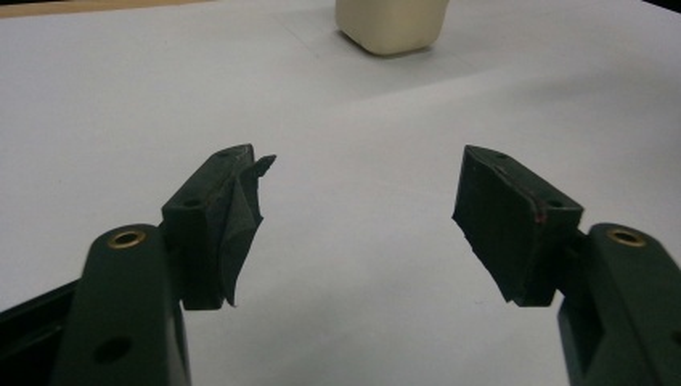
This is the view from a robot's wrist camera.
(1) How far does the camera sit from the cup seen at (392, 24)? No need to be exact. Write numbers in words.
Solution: twenty-eight centimetres
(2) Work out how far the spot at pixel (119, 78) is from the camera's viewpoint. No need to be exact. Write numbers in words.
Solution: twenty-six centimetres
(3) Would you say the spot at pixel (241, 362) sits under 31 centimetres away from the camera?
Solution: yes
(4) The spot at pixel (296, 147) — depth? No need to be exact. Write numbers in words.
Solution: twenty-two centimetres
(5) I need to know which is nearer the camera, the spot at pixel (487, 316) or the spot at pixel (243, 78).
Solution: the spot at pixel (487, 316)
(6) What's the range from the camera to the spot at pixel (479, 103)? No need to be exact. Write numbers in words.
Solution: twenty-seven centimetres
